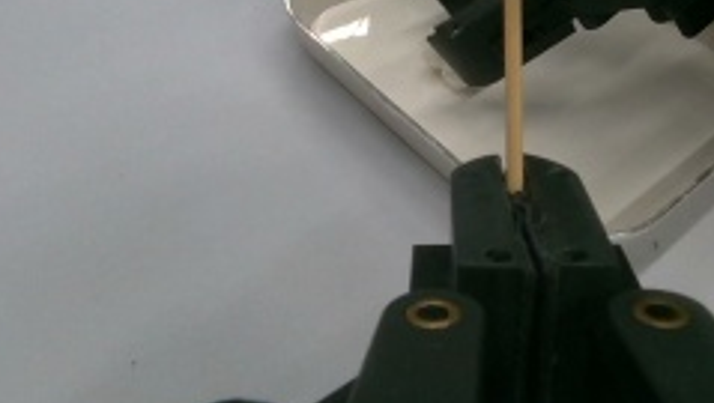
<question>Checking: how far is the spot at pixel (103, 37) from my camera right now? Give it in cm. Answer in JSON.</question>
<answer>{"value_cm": 23.0}</answer>
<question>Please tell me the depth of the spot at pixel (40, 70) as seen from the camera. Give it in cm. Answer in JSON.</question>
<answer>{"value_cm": 21.8}</answer>
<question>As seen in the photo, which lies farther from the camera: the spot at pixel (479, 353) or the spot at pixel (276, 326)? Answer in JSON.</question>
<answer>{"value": "spot at pixel (276, 326)"}</answer>
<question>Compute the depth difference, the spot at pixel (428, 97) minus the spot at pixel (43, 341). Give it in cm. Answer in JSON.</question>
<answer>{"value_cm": 5.7}</answer>
